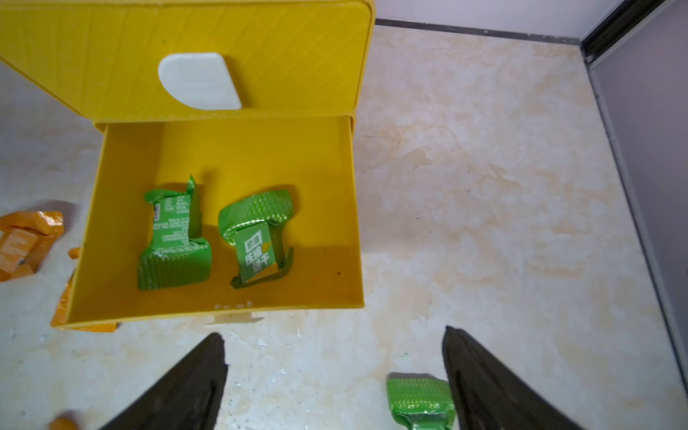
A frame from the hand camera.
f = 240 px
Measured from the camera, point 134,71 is 13.5 centimeters away.
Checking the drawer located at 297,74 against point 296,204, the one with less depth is the drawer located at 297,74.
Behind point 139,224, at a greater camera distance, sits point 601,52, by 23.7 centimeters.
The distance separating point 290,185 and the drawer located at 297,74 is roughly 11.1 centimeters.
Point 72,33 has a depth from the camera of 11.4 centimeters.
